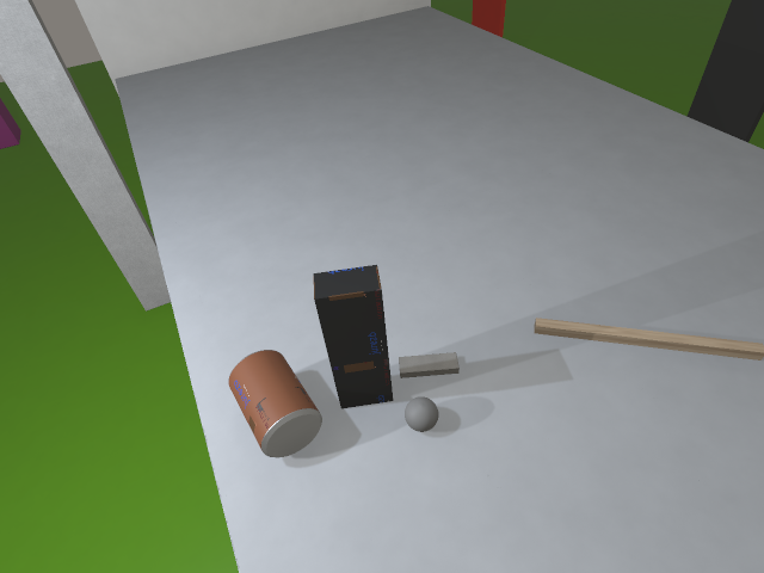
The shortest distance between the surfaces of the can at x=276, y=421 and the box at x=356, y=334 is 3.0 centimetres.
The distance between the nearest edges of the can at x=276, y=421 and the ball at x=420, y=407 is 9.6 centimetres.
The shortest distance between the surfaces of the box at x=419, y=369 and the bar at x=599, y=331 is 11.7 centimetres.
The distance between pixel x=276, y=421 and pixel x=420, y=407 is 16.1 centimetres.
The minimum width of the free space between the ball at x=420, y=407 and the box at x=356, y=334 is 2.6 centimetres.
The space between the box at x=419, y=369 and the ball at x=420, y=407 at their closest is 4.6 centimetres.
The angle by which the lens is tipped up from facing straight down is 46 deg.
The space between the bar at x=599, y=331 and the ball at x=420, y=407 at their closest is 18.8 centimetres.
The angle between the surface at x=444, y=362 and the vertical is 89 deg.
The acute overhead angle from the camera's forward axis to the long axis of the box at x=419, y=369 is 89 deg.
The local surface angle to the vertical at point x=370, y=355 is 0 deg.
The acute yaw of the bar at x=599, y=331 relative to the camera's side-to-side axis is 13 deg.
